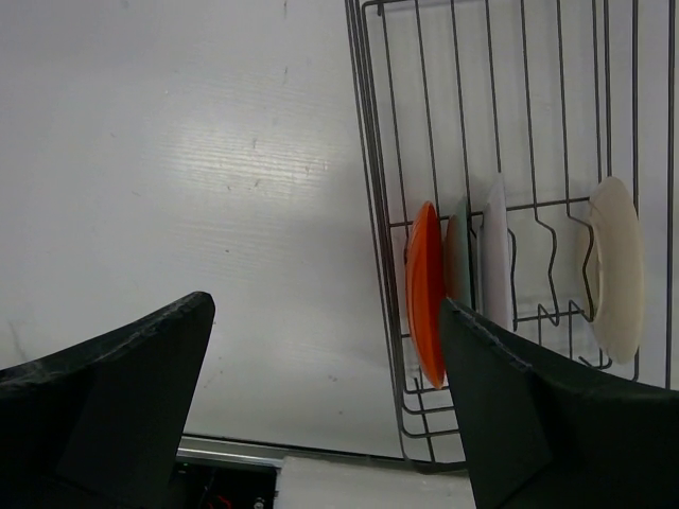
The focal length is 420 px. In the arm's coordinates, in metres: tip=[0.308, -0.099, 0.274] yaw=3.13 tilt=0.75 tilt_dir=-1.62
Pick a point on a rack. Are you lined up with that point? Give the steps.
Rack: at (528, 90)
Going straight down, the gripper lands at: (324, 238)
Gap right in the image ≈ 0.186 m
Gap up in the image ≈ 0.140 m
Image right, in the arm's axes = (cos(yaw), sin(yaw)) = (cos(3.13), sin(3.13)) = (-1.000, 0.012)
Image up, in the arm's axes = (-sin(yaw), cos(yaw)) = (-0.012, -1.000)
Move = gap right * image right + gap up * image up = 0.186 * (-1.000, 0.012) + 0.140 * (-0.012, -1.000) = (-0.188, -0.138) m
New position = tip + move = (0.308, -0.099) + (-0.188, -0.138) = (0.120, -0.237) m
Length of the move = sqrt((-0.188)^2 + (-0.138)^2) = 0.233 m
Lined up (within 0.02 m)? 0.233 >= 0.02, so no
